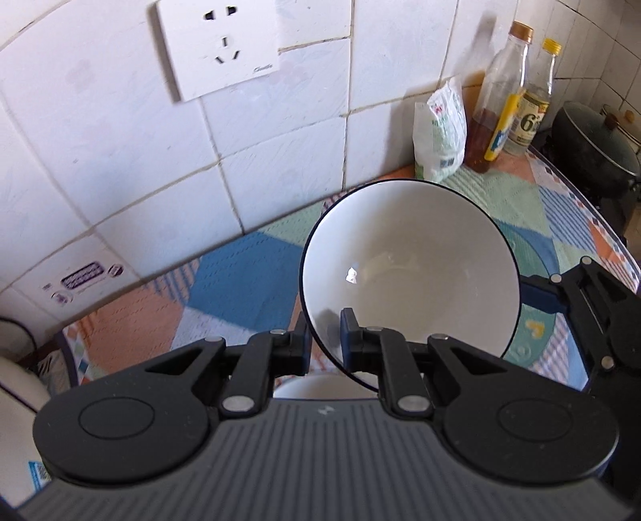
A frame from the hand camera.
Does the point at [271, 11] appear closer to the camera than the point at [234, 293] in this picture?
Yes.
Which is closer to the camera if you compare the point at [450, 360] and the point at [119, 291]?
The point at [450, 360].
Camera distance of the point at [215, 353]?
Roughly 82 millimeters.
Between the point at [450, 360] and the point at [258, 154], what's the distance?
Roughly 281 millimeters.
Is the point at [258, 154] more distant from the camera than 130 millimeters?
Yes.
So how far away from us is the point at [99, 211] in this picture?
Roughly 234 millimeters.
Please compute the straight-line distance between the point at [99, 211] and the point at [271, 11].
Roughly 242 millimeters.
